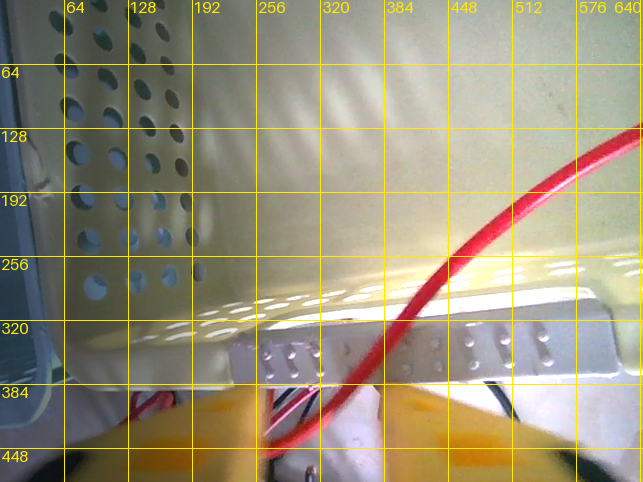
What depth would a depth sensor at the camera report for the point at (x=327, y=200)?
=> 18.2 centimetres
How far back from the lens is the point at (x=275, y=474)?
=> 20.0 centimetres
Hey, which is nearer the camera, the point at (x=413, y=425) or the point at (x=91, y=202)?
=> The point at (x=413, y=425)
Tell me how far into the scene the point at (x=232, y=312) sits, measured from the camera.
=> 16.1 centimetres
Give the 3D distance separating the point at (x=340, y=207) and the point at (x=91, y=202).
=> 9.0 centimetres
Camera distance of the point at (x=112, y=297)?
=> 14.8 centimetres
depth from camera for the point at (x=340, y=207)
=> 18.0 centimetres
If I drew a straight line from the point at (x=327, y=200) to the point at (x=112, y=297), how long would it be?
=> 8.7 centimetres
